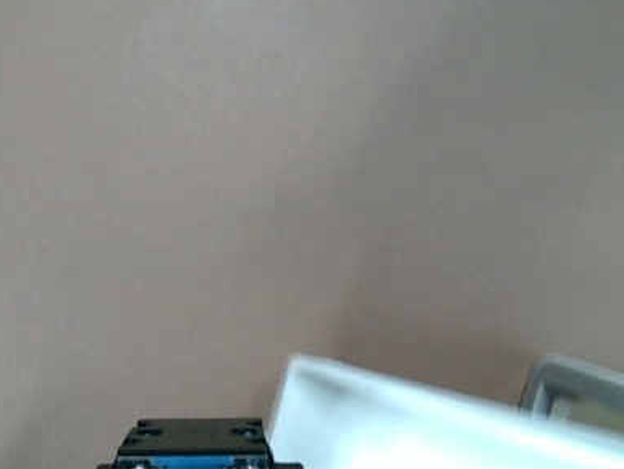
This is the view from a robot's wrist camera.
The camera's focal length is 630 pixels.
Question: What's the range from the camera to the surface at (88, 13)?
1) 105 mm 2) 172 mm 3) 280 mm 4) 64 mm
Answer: 3

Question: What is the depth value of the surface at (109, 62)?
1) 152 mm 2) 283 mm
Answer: 2

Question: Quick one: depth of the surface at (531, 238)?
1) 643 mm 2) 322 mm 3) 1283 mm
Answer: 2

